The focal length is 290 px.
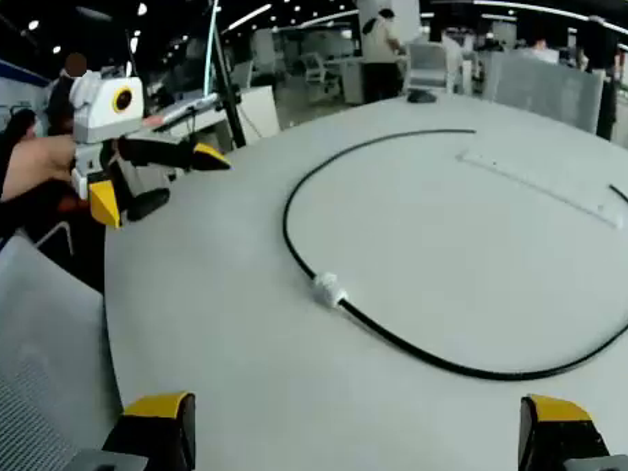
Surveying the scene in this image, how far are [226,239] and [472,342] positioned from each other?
11.89 inches

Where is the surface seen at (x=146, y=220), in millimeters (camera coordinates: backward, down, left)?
(-476, -33, 312)

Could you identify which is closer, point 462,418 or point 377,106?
point 462,418

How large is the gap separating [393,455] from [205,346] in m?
0.178

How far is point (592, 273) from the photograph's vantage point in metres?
0.197

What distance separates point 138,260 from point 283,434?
334 mm

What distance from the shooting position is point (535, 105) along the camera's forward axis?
0.722 meters

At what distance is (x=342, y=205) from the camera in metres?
0.375

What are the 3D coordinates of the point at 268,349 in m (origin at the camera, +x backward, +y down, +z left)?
(-0.221, 0.091, 0.038)

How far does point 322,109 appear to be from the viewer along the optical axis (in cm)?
386.1

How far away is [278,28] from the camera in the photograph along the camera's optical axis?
14.996 feet

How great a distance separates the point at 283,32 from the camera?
15.170 feet

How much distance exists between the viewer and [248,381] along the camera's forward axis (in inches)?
7.85

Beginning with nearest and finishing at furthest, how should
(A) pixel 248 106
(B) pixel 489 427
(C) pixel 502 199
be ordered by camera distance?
(B) pixel 489 427 < (C) pixel 502 199 < (A) pixel 248 106

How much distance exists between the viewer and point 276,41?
4.702 metres

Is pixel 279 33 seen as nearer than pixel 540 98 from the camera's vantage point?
No

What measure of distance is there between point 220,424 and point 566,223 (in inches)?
17.00

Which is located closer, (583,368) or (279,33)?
(583,368)

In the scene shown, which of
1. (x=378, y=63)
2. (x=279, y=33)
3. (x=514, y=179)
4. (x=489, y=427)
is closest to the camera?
(x=489, y=427)

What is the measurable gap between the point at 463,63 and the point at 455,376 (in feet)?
11.134

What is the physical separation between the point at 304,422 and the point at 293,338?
0.072 meters

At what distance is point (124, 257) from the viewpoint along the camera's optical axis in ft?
1.281

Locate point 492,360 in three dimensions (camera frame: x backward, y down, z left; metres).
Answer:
(-0.169, 0.090, -0.129)
